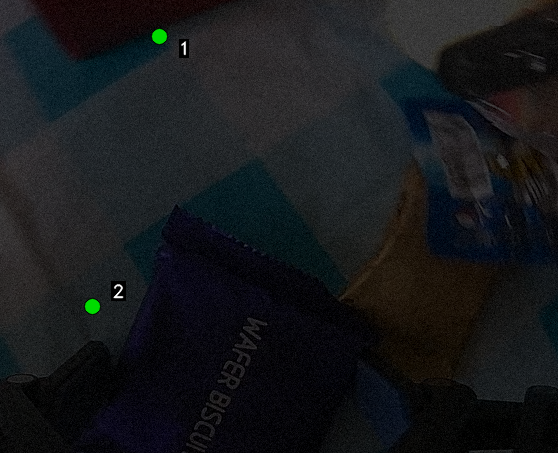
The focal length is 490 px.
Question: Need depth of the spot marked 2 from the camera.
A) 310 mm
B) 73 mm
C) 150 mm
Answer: C) 150 mm

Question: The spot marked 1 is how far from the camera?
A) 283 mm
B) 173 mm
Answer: B) 173 mm

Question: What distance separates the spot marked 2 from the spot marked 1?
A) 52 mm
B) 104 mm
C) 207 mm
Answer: B) 104 mm

